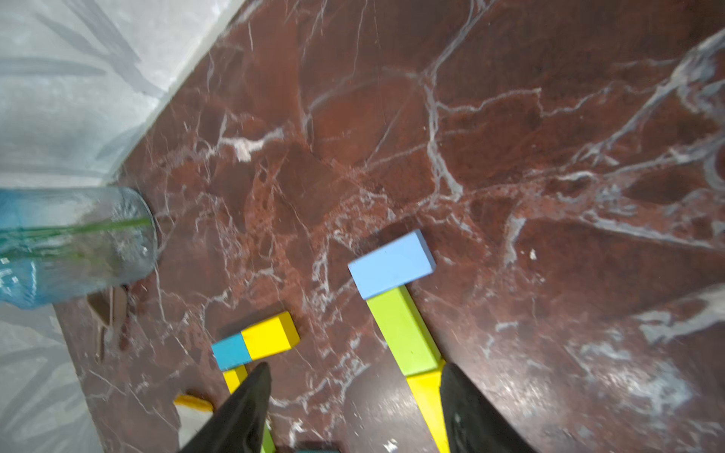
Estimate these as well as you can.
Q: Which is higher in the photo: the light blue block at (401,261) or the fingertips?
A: the light blue block at (401,261)
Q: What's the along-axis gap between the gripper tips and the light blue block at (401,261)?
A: 9.2 centimeters
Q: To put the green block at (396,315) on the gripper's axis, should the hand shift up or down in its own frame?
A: down
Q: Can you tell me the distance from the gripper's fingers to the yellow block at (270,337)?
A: 18.5 centimeters
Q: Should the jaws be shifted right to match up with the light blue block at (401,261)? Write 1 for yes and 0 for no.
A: 1
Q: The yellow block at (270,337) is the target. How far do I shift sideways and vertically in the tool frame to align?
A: 8.5 centimeters to the left and 11.5 centimeters down
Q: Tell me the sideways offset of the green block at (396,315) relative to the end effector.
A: 3.0 centimeters to the right
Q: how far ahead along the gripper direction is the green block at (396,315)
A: 8.1 centimeters
